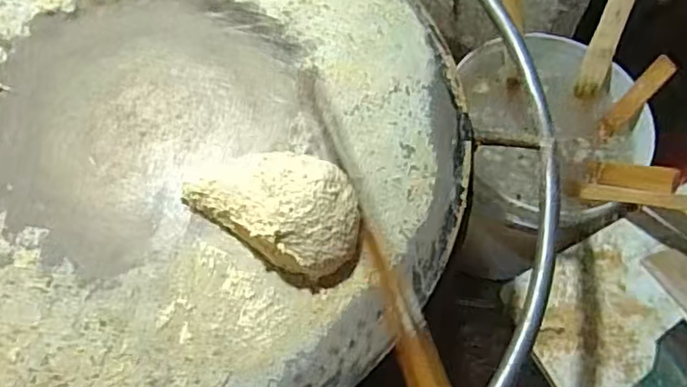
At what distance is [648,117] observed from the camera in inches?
33.18

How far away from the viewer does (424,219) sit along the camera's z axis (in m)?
0.561

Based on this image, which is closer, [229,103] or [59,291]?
[59,291]

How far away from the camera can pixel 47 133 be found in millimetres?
588

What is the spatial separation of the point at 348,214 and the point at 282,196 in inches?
2.29

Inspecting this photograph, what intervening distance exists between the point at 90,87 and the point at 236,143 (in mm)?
160

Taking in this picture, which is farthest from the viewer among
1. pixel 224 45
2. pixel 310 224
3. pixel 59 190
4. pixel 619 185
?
pixel 619 185

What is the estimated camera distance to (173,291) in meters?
0.526

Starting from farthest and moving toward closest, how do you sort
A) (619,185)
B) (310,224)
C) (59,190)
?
(619,185), (59,190), (310,224)

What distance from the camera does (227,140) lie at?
0.594 metres

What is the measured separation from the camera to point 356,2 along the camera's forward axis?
0.676 m

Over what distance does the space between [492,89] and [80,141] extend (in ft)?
1.928

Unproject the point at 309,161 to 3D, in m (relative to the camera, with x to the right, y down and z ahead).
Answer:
(-0.030, -0.028, 0.537)

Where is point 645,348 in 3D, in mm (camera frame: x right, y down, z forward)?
(348, 178, 709)

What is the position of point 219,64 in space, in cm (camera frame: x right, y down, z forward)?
(-12.8, -13.4, 63.5)

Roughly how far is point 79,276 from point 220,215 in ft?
0.433

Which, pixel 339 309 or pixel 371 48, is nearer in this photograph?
pixel 339 309

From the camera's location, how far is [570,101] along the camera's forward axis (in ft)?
3.020

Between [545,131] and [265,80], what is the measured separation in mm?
293

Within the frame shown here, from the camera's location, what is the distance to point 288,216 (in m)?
0.504

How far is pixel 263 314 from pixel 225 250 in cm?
6.8

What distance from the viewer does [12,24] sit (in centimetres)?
65.3
